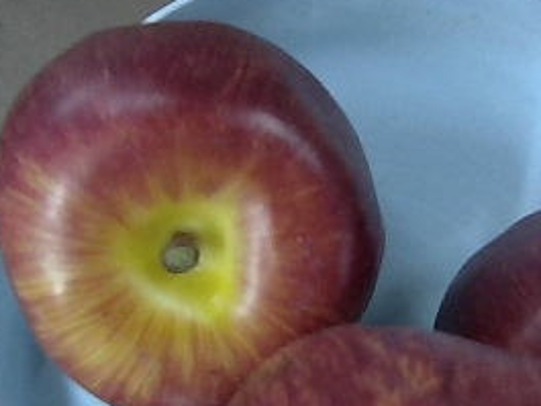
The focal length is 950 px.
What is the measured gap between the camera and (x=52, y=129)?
0.558ft

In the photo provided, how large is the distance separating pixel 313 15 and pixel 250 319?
3.16 inches

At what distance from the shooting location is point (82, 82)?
17.2cm

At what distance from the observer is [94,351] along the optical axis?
0.559 feet

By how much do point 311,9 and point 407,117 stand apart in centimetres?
3.5

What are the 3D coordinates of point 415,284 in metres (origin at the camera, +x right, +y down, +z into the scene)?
(0.036, 0.020, 0.234)

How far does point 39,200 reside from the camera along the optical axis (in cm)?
17.0

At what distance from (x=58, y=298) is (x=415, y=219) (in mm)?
97

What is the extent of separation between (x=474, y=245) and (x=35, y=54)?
11.7 cm

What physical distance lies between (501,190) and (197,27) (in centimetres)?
9.1

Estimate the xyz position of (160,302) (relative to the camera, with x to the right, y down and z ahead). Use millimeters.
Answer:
(-19, 18, 169)

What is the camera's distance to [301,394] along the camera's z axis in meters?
0.125

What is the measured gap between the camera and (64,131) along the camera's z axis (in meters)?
0.169

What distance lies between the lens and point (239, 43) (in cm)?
18.0

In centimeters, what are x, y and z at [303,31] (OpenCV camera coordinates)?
(0.8, -3.9, 21.9)

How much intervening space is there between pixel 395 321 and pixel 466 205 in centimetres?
3.4

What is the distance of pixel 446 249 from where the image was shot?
0.233 metres

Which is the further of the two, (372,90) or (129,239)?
(372,90)

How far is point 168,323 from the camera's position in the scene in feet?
0.553
